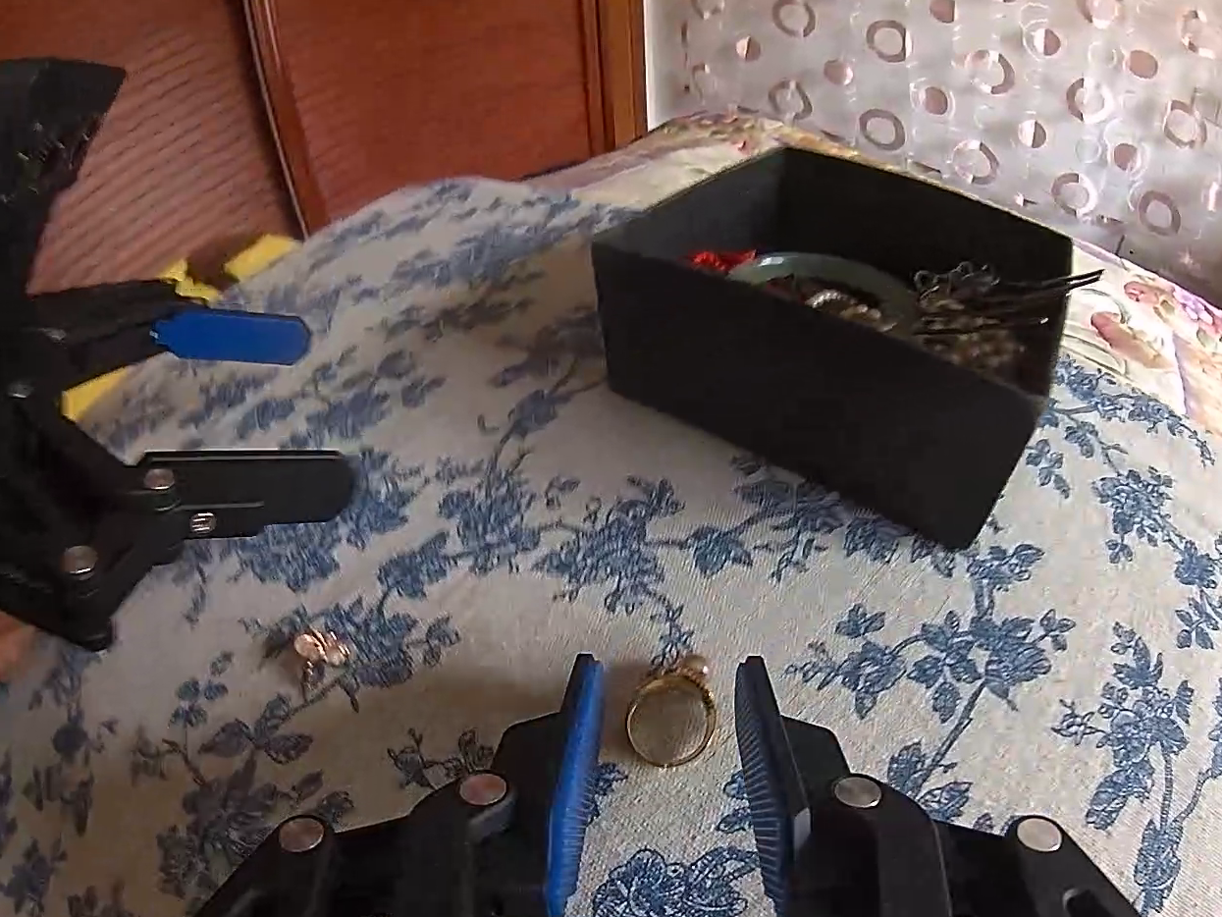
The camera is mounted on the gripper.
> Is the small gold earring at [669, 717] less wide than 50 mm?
yep
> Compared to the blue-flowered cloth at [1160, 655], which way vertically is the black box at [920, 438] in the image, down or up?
up
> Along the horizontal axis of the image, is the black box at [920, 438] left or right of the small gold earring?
right
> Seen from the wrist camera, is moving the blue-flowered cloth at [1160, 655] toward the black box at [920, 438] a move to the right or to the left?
left
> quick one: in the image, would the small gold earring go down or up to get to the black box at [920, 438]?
up
